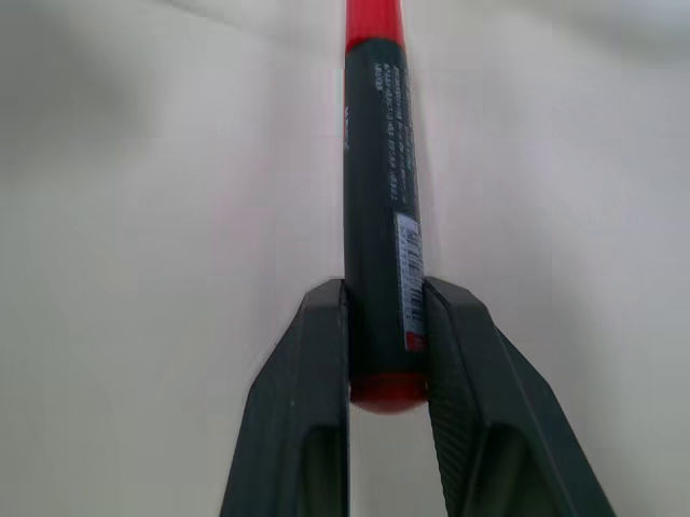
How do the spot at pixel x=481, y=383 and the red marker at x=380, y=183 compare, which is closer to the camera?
The spot at pixel x=481, y=383.
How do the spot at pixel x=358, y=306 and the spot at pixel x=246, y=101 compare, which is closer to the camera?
The spot at pixel x=358, y=306.
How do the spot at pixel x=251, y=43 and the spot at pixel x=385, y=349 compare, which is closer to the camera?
The spot at pixel x=385, y=349.
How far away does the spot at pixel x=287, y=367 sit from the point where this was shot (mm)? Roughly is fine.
65 millimetres.
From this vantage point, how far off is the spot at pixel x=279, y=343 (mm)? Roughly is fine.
72 millimetres.
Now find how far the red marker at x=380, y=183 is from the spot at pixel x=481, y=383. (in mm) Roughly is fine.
48 millimetres.
